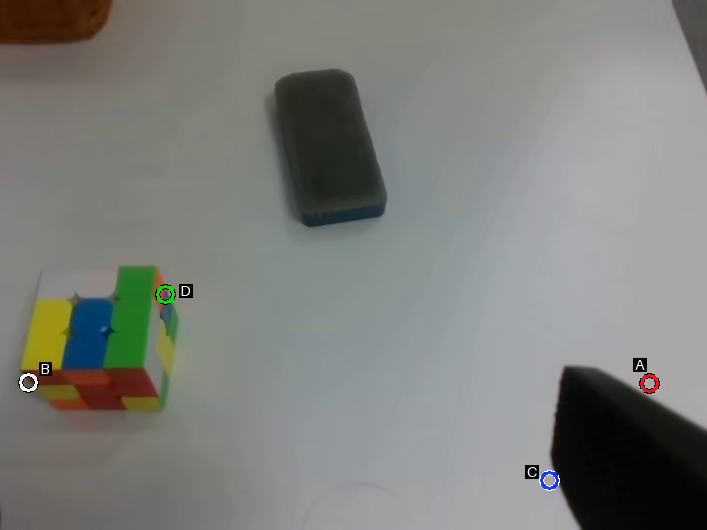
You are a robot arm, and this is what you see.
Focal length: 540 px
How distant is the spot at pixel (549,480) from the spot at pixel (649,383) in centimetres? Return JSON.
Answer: {"answer_cm": 9.2}
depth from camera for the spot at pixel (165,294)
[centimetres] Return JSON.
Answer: {"answer_cm": 33.4}
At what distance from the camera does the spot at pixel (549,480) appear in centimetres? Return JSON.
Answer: {"answer_cm": 30.8}
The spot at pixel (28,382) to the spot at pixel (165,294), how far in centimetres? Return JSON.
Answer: {"answer_cm": 10.3}
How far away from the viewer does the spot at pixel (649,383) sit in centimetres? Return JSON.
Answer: {"answer_cm": 34.0}
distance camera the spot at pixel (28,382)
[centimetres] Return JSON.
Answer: {"answer_cm": 34.0}
